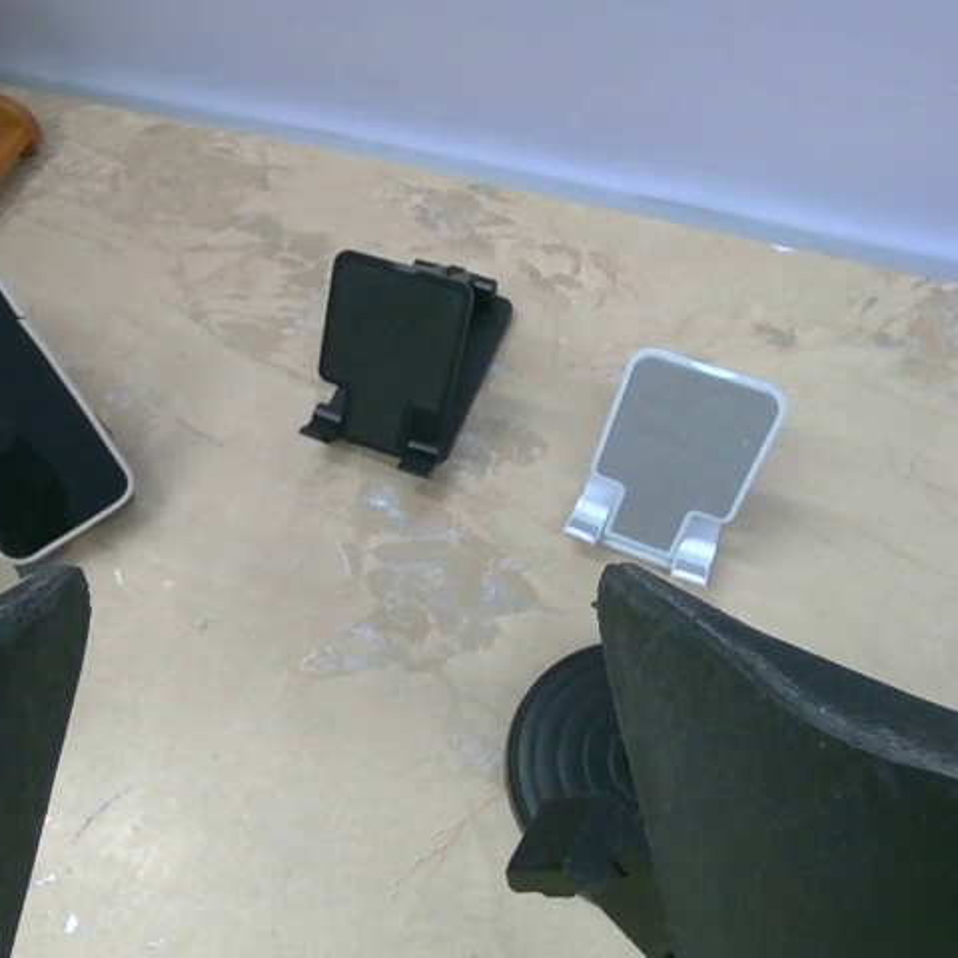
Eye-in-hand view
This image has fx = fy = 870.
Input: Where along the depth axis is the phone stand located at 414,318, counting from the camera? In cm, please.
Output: 40
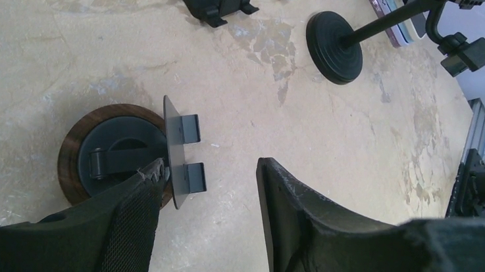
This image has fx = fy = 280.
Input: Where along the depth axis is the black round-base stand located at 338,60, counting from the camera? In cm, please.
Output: 39
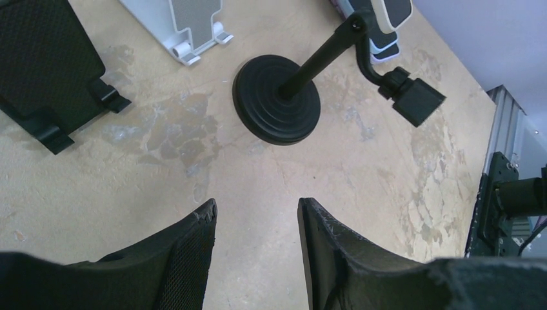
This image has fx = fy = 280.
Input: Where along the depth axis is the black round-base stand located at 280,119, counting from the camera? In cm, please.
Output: 31
